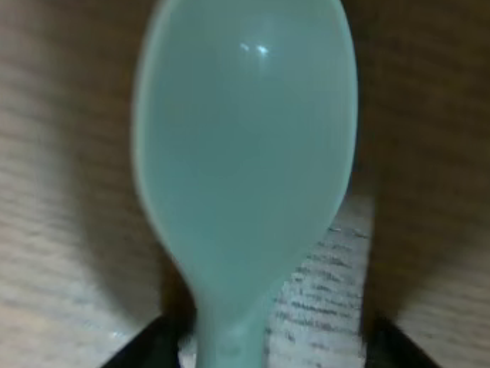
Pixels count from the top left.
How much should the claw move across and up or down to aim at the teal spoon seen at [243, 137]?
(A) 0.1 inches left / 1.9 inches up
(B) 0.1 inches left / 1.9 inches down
A
